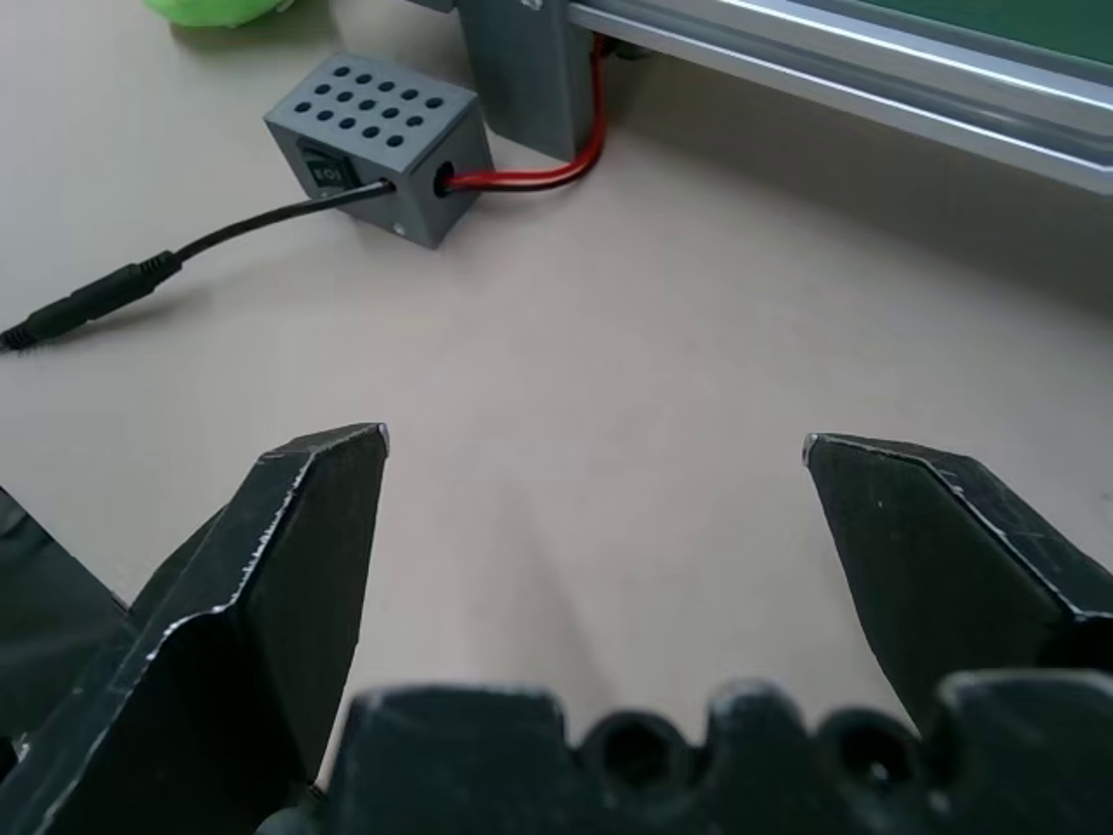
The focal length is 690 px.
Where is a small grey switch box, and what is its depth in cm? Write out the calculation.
Pixel: (366, 120)
Edge pixels: (281, 101), (459, 173)
Size in pixels = sqrt((459 - 281)**2 + (173 - 101)**2) = 192 px
Actual size ~ 6.3 cm
Distance = focal length * actual size / size in pixels = 690 * 6.3 / 192 = 22.6 cm
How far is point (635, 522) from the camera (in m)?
0.17
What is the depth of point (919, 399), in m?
0.17
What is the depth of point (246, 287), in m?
0.23
